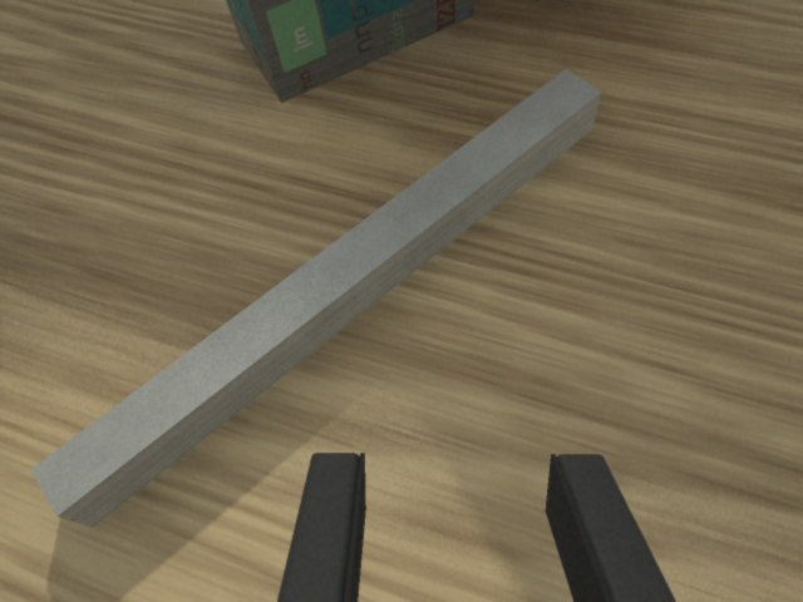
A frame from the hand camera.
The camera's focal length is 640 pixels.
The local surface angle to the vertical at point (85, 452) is 90 degrees.
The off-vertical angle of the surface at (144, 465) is 0 degrees.
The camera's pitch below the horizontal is 62 degrees.
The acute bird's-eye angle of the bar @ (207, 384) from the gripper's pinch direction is 41 degrees.
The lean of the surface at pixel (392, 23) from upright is 0 degrees.
